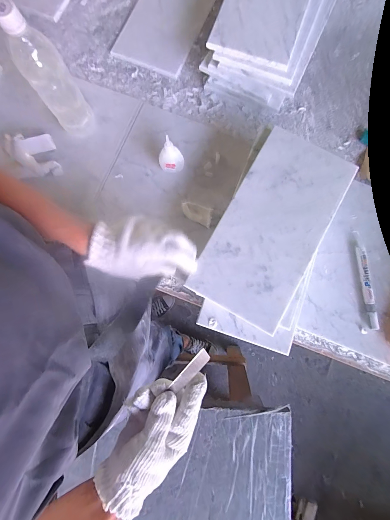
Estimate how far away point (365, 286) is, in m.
0.454
